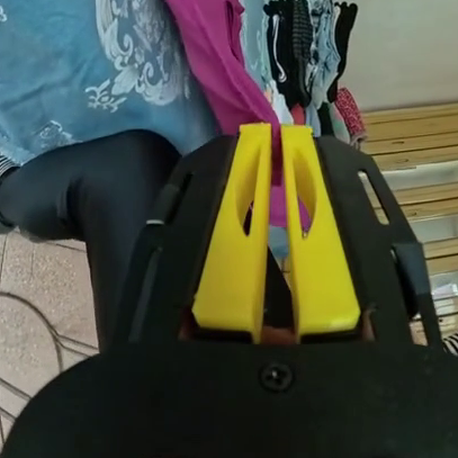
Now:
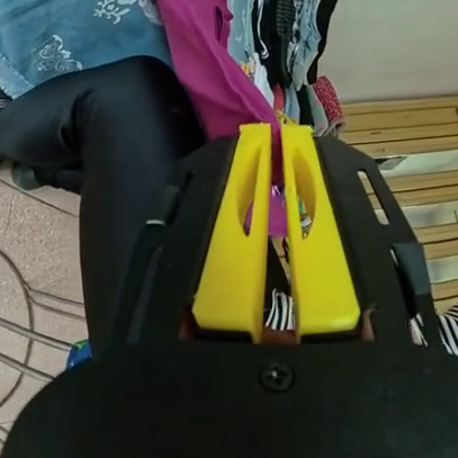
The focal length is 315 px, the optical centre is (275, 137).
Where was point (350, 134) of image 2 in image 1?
[371, 145]
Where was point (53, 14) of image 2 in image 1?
[45, 104]
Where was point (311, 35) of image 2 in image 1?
[330, 56]
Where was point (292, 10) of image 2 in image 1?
[309, 29]
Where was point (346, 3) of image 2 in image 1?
[364, 16]
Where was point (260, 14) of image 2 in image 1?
[276, 33]
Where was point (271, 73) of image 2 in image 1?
[290, 96]
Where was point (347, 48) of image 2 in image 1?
[366, 59]
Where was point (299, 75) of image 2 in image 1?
[319, 95]
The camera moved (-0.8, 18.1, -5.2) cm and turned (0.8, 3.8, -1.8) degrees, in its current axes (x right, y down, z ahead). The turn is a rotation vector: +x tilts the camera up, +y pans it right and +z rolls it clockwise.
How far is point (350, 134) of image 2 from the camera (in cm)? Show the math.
Same point in image 1: (371, 145)
Lens distortion: small
With the camera's turn undone = (371, 145) rotated by (-0.8, -3.8, 1.8) degrees = (348, 152)
Parallax in y = 152 - 134 = 18 px
Pixels from centre = 152 - 137 = 15 px
Depth = (focal length × move down - pixels from centre × move ahead) / parallax = (315 × 18.1 - 15 × (-5.2)) / 18 = (5701.5 - (-78)) / 18 = 5779.5 / 18 = 321.1 cm
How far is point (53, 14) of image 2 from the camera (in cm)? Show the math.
Same point in image 1: (45, 104)
Lens distortion: too large to triangulate
Depth by eye ≈ 51.1 cm
